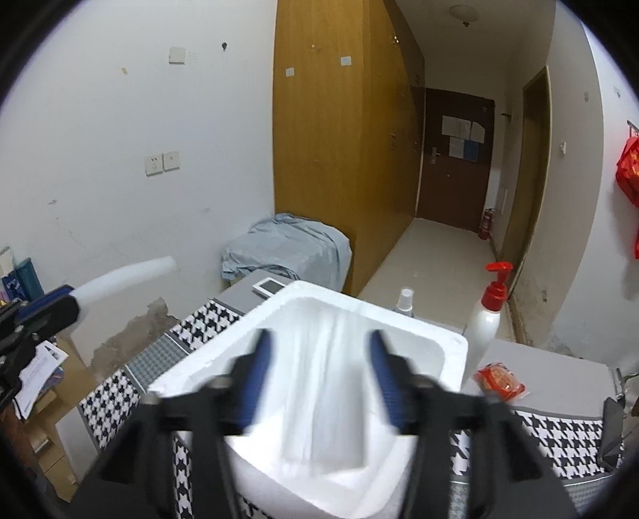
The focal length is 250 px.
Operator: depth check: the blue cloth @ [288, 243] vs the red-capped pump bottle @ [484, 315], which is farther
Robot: The blue cloth.
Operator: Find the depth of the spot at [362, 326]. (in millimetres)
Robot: 201 millimetres.
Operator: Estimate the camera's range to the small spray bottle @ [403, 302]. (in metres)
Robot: 0.29 metres.
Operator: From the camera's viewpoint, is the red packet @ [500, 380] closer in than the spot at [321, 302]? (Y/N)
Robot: N.
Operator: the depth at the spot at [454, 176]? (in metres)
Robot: 2.97 metres.
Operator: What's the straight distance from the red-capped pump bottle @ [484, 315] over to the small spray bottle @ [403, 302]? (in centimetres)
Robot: 10 centimetres.
